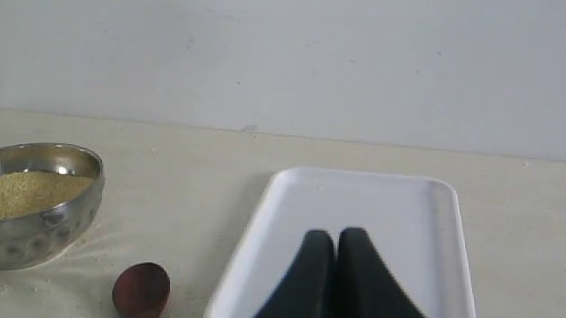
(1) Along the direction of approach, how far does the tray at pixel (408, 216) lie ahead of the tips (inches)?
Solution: ~15.0 in
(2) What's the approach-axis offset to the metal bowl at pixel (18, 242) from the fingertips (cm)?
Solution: ~27.2 cm
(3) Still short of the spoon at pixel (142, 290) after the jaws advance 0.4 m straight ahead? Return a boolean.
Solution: false
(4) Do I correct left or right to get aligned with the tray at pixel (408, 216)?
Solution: right
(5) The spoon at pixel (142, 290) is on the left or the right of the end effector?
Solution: left
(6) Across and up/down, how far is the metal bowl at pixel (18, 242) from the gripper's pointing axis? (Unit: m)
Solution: left by 0.241 m and down by 0.166 m
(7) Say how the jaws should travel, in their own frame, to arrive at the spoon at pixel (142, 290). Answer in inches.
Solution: left by 5.8 in, down by 7.8 in and forward by 10.1 in
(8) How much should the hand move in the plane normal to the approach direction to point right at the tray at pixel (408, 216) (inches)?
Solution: right by 2.9 in and down by 8.3 in
